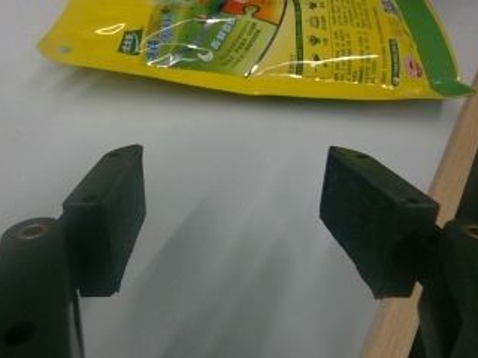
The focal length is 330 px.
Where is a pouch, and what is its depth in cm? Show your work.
Pixel: (254, 45)
Edge pixels: (39, 49), (451, 49)
Size in the image = 451 − 39 = 412 px
Real size ≈ 21.0 cm
Depth = focal length × real size / size in the image = 330 × 21.0 / 412 = 16.8 cm
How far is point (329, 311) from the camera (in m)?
0.113
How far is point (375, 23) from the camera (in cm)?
16.9
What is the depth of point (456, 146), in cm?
15.6
